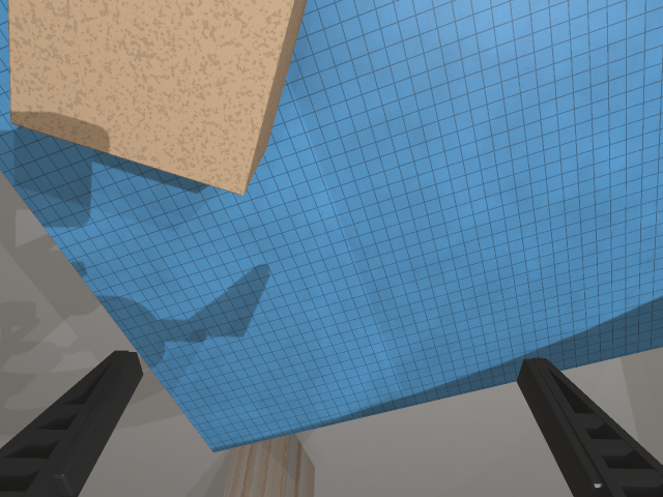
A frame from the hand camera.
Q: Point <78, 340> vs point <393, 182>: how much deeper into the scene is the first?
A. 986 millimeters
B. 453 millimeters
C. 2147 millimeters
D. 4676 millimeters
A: A. 986 millimeters
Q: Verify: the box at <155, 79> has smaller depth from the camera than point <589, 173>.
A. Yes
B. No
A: A. Yes
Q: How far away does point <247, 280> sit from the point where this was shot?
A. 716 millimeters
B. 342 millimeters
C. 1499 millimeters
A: B. 342 millimeters
